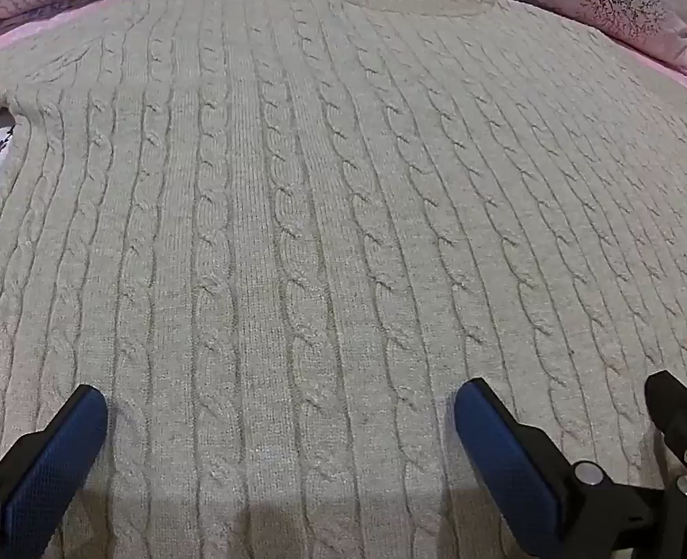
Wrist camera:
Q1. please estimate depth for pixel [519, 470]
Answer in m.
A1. approximately 0.077m

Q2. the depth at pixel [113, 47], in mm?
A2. approximately 189mm

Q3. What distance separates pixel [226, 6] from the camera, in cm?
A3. approximately 23.4cm

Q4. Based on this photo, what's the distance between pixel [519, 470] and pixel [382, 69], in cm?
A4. approximately 19.4cm

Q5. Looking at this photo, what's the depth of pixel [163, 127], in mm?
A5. approximately 158mm

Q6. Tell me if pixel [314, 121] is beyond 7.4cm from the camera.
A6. yes

